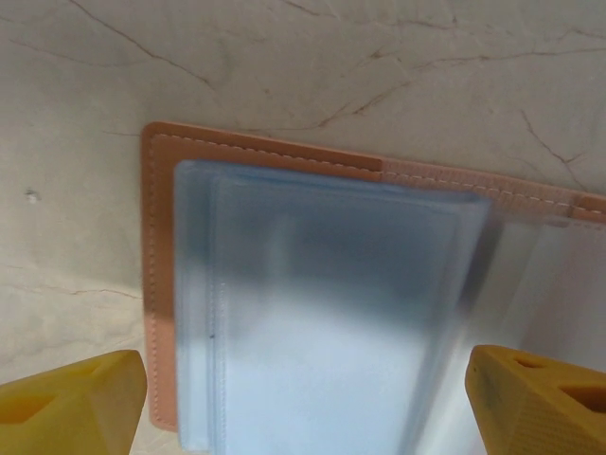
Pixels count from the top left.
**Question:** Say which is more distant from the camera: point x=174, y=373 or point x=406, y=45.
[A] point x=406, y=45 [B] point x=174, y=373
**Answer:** [B] point x=174, y=373

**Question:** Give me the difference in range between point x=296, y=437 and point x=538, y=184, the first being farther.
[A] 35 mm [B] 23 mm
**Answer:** [B] 23 mm

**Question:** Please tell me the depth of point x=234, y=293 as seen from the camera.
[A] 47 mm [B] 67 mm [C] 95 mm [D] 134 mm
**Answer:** [C] 95 mm

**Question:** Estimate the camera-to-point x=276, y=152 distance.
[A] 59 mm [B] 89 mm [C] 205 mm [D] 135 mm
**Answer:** [B] 89 mm

